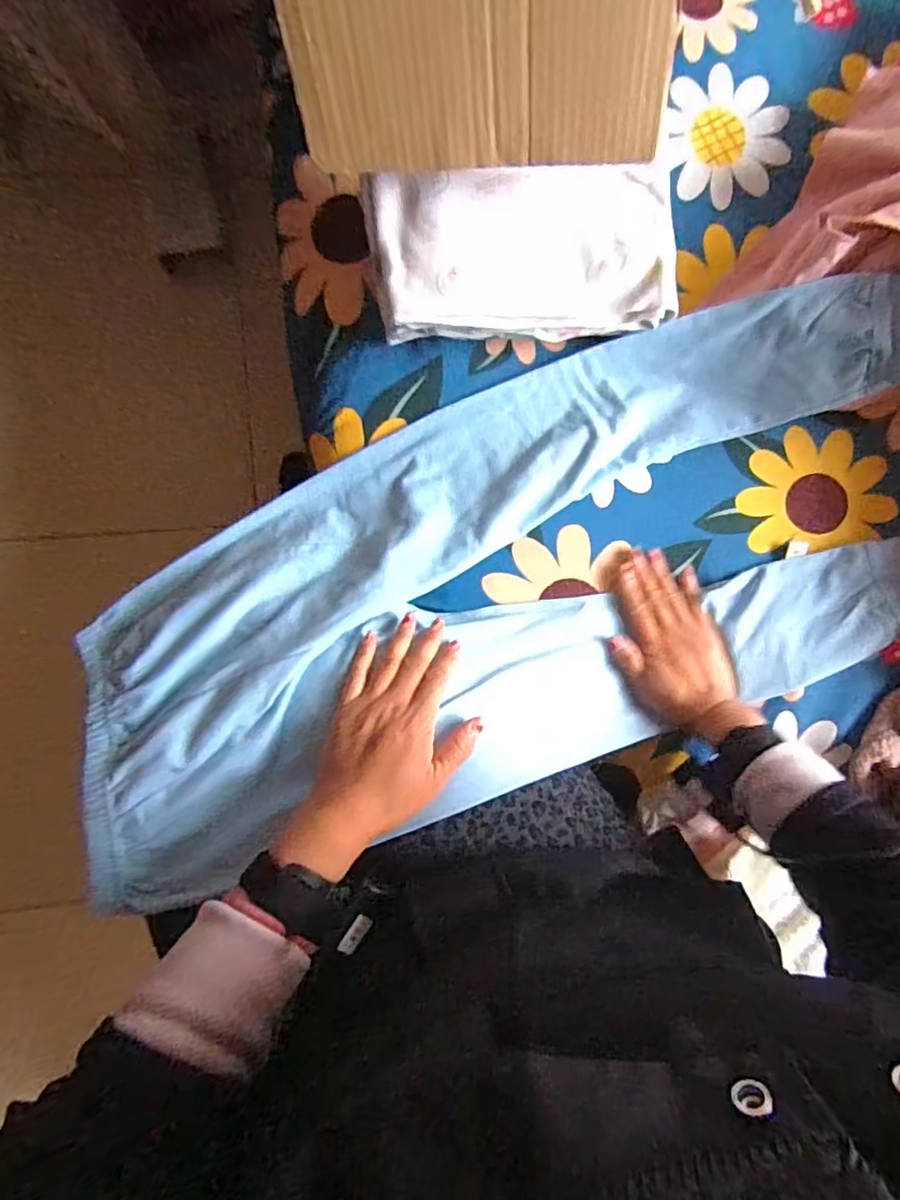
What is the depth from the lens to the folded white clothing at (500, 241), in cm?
49.1
